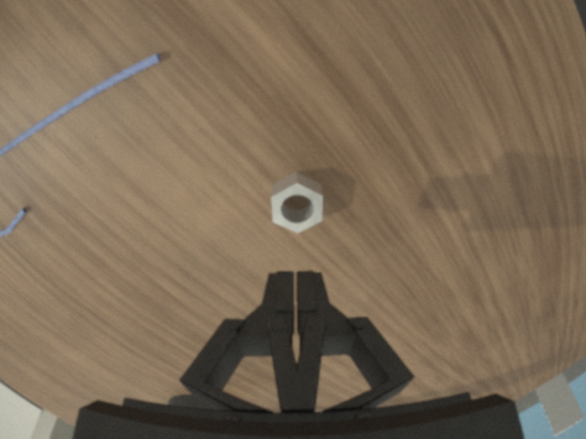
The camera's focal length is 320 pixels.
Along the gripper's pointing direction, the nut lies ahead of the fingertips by 5.2 centimeters.
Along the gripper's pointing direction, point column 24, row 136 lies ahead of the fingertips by 6.4 centimeters.
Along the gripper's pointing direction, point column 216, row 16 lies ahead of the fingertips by 7.5 centimeters.
